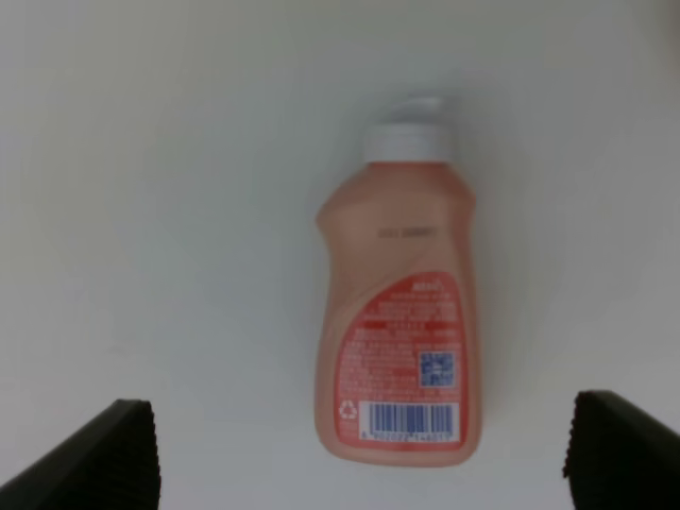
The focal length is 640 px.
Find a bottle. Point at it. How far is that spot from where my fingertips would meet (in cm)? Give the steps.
Where the fingertips would meet: at (362, 417), depth ≈ 12.4 cm
Bottle: at (400, 392), depth ≈ 20.8 cm
Ahead = object depth - fingertip depth = 20.8 - 12.4 = 8.4 cm
Right of the fingertips ≈ 1.4 cm
Down from the fingertips ≈ 1.3 cm
Straight-line distance = sqrt(ahead^2 + right^2 + down^2) = sqrt(8.4^2 + 1.4^2 + 1.3^2) = 8.6 cm
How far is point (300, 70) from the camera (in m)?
0.240
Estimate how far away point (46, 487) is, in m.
0.088
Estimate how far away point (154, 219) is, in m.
0.251
